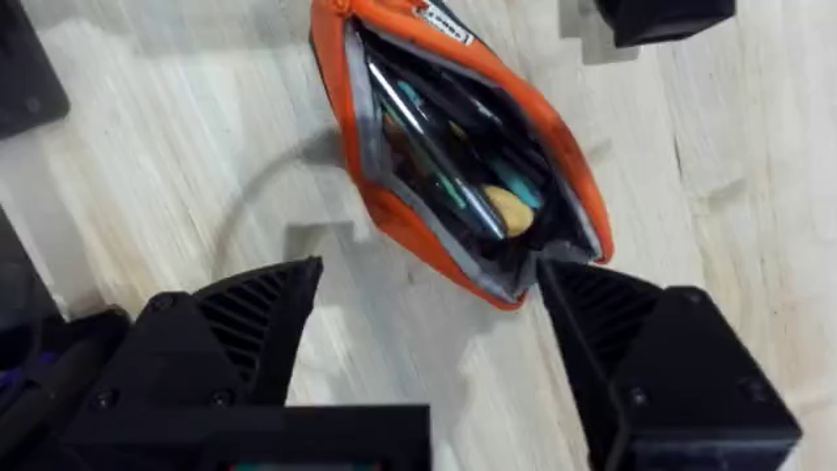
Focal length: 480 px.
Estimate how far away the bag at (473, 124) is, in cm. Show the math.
Real size ≈ 10.9 cm
Endpoints: (356, 183), (539, 92)
Size in pixels = √((539 − 356)² + (183 − 92)²) = 204 px
Depth = focal length × real size ÷ size in pixels = 480 × 10.9 ÷ 204 = 25.6 cm
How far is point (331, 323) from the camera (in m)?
0.352
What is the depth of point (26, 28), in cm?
29.1
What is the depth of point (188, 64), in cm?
30.7
